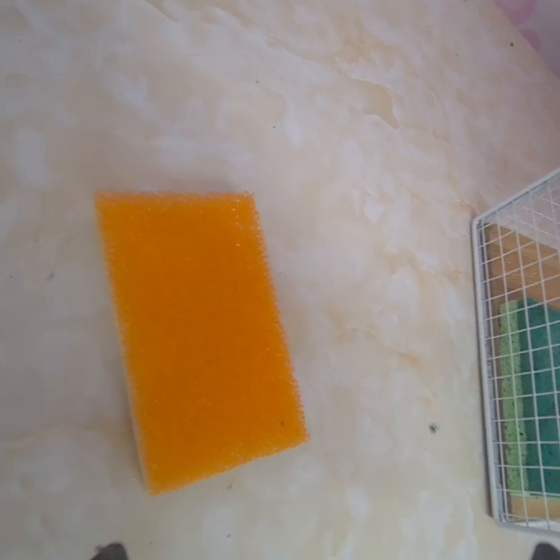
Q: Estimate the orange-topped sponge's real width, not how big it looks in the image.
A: about 66 mm
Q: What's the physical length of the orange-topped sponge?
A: about 113 mm
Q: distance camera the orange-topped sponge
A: about 173 mm
